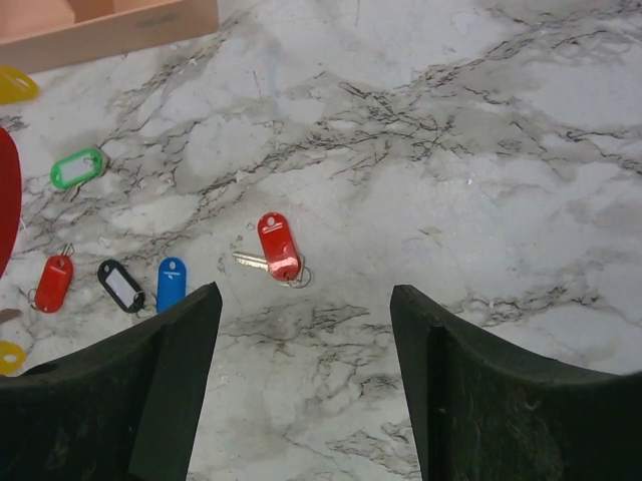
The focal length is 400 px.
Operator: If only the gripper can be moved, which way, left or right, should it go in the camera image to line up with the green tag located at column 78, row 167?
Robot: left
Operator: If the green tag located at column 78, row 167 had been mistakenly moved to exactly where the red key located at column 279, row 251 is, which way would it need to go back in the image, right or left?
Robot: left
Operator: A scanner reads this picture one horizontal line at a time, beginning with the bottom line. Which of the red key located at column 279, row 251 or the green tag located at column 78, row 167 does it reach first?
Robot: the red key
